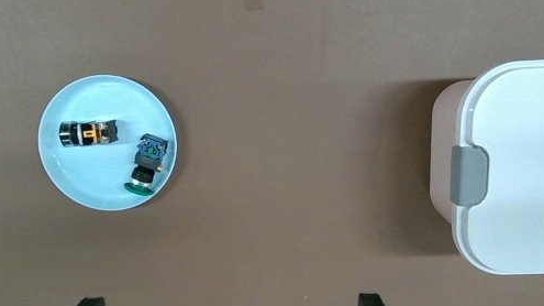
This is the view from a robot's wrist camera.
The light blue plate measures 0.184 m across.
The light blue plate appears at a camera distance of 0.593 m.
